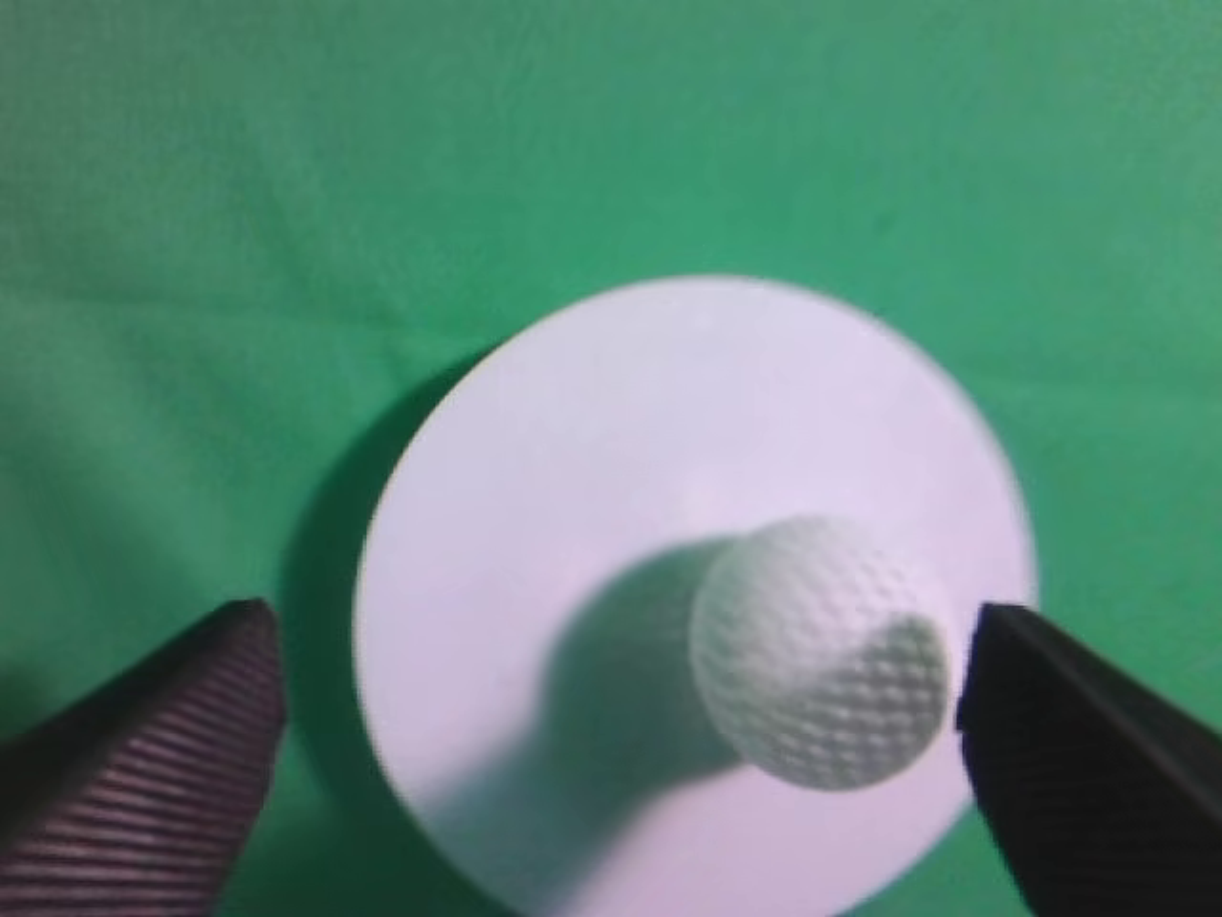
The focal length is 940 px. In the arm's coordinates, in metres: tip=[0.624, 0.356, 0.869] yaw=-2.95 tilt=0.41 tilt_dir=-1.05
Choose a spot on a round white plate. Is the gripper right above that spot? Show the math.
Round white plate: pixel (575, 516)
Going straight down, the gripper lands at: (663, 606)
Gap right in the image ≈ -0.016 m
Gap up in the image ≈ 0.016 m
Image right, in the arm's axes = (cos(yaw), sin(yaw)) = (cos(-2.95), sin(-2.95)) = (-0.982, -0.190)
Image up, in the arm's axes = (-sin(yaw), cos(yaw)) = (0.190, -0.982)
Move = gap right × image right + gap up × image up = -0.016 × (-0.982, -0.190) + 0.016 × (0.190, -0.982) = (0.019, -0.013) m
New position = tip + move = (0.624, 0.356) + (0.019, -0.013) = (0.643, 0.343) m
Length of the move = √(0.019² + (-0.013)²) = 0.023 m
Lined up (within 0.02 m)? 0.023 ≥ 0.02, so no
